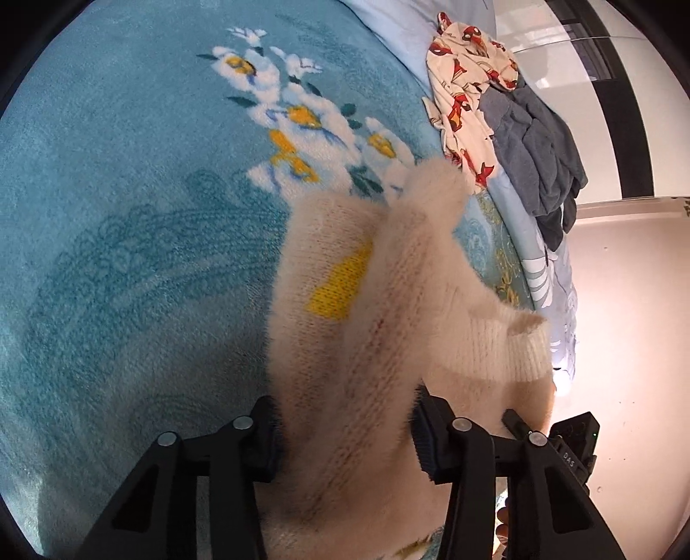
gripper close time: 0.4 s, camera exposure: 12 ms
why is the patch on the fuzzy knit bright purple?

it isn't purple, the patch on the knit is yellow.

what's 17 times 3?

51

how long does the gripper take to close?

0.4 s

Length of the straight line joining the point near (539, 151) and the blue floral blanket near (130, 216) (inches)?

20.2 in

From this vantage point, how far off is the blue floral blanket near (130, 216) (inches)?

3.4 in

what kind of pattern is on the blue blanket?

it has white flowers with yellow centres, plus some darker blue swirls.

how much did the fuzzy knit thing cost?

can't tell from the photo

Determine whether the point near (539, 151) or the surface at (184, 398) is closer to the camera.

The surface at (184, 398)

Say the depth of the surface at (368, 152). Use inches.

7.3 in

